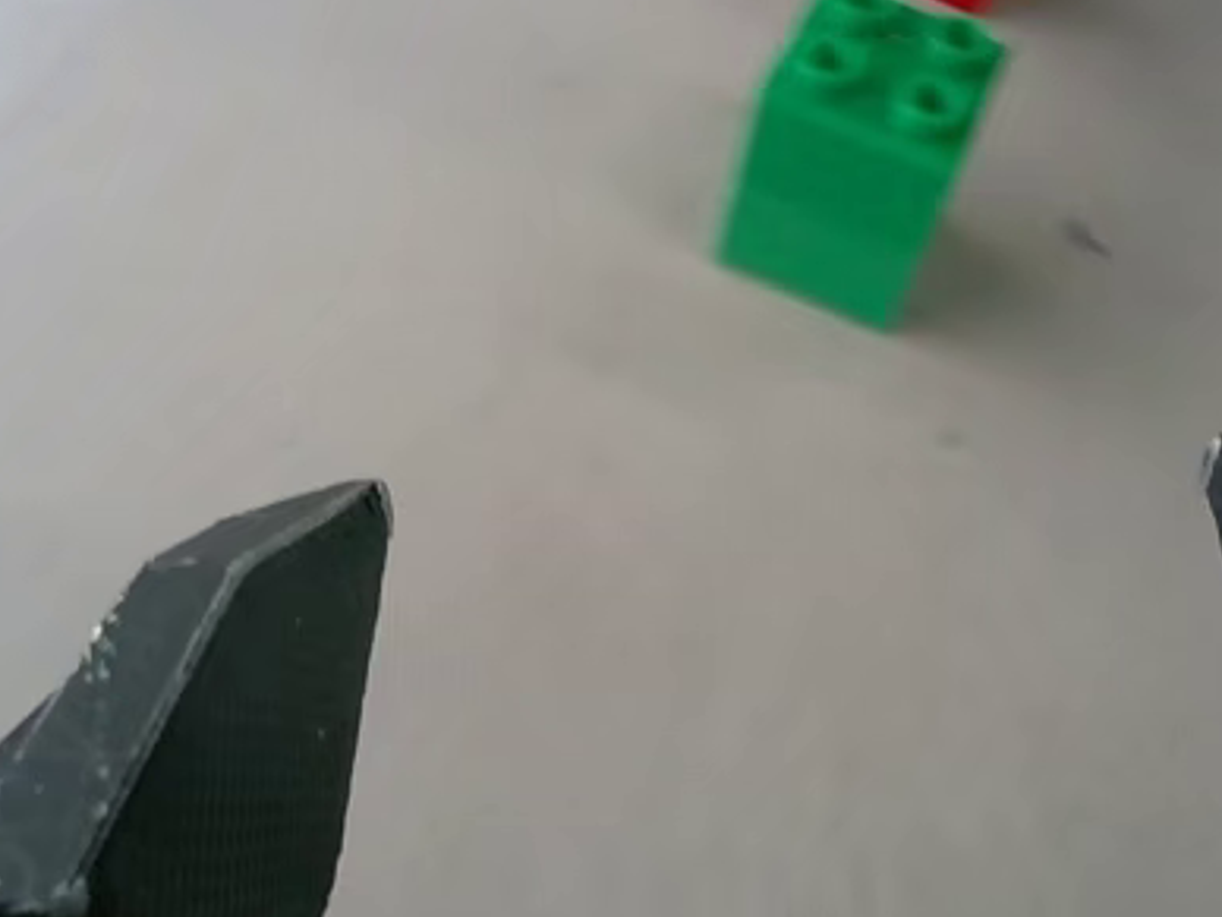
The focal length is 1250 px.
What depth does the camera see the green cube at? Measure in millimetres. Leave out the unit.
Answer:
178
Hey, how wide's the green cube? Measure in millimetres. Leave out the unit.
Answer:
30
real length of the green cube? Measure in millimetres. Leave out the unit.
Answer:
45
